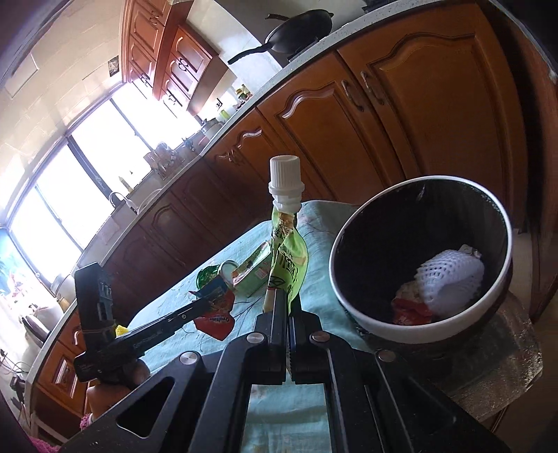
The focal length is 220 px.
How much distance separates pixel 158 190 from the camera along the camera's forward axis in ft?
5.479

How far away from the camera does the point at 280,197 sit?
0.110 m

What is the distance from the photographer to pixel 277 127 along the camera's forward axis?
818 millimetres

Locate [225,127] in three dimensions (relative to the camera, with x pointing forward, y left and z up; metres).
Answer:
(1.012, 0.310, 0.602)

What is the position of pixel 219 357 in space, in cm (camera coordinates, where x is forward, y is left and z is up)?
(7.2, 2.5, -4.6)

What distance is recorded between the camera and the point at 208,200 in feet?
5.172

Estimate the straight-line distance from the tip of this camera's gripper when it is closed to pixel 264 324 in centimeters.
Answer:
3.6

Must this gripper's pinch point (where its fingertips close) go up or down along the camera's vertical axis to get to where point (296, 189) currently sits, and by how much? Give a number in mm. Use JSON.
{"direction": "up", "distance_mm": 62}

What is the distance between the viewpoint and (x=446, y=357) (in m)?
0.115

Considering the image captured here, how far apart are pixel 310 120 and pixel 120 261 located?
1.519 metres

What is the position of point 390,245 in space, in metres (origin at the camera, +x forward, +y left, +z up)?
(0.271, -0.148, -0.008)

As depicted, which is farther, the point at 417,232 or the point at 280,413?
the point at 417,232

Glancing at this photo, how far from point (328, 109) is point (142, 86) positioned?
2053mm

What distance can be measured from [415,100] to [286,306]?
60.9 centimetres

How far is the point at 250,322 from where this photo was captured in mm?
275

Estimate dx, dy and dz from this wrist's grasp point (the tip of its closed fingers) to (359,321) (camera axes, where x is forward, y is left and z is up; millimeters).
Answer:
(36, -64, -34)

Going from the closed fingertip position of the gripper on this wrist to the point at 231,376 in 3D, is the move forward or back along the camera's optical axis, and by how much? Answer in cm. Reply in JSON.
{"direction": "back", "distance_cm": 7.0}

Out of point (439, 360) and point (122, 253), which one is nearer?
point (439, 360)

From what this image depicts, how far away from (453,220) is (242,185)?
4.598 ft

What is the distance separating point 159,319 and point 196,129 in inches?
82.10

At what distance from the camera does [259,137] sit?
942 millimetres

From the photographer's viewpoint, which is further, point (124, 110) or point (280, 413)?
point (124, 110)

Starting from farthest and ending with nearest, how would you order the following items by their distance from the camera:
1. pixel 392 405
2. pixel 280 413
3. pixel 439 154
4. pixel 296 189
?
pixel 439 154
pixel 280 413
pixel 296 189
pixel 392 405

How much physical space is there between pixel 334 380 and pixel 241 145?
1.196 m

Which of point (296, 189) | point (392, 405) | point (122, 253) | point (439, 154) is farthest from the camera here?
point (122, 253)

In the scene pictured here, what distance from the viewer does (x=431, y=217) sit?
24.1 centimetres

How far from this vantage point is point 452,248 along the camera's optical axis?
23.8cm
